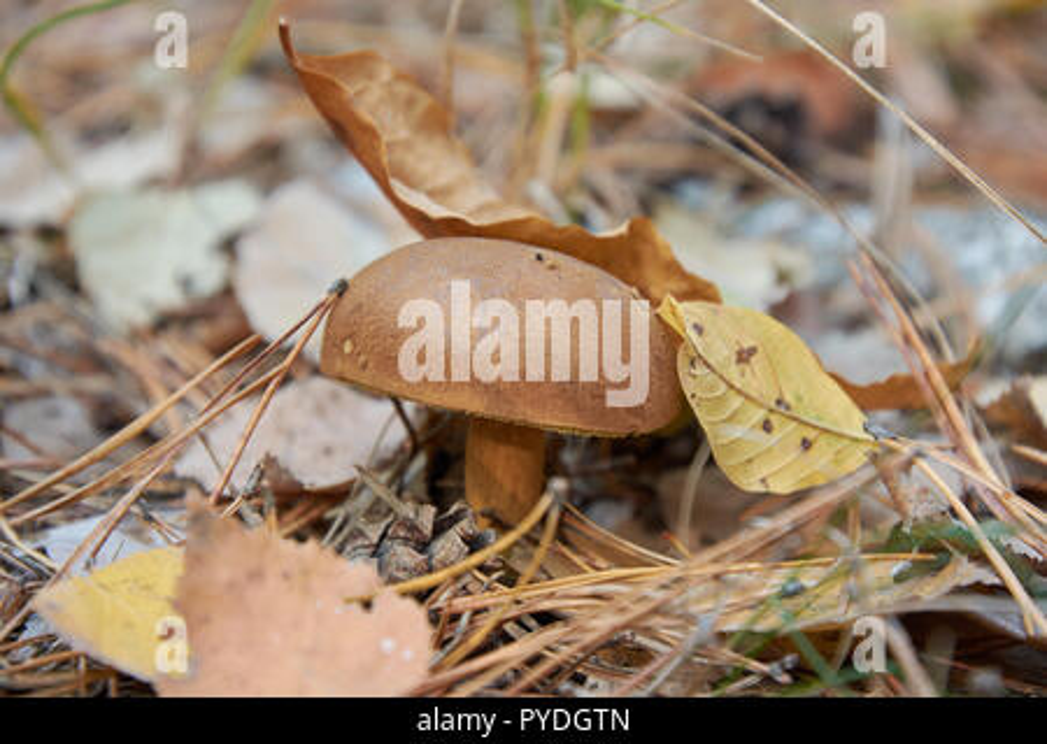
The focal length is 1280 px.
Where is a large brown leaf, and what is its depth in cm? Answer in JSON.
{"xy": [457, 182], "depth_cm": 25.7}
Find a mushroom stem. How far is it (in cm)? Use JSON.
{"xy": [503, 468], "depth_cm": 23.9}
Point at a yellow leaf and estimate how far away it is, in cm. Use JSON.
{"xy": [764, 398], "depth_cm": 22.8}
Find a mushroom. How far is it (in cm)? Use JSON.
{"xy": [503, 354], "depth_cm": 20.9}
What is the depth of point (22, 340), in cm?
31.5
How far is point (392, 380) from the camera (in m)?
0.21
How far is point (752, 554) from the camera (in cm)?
22.3
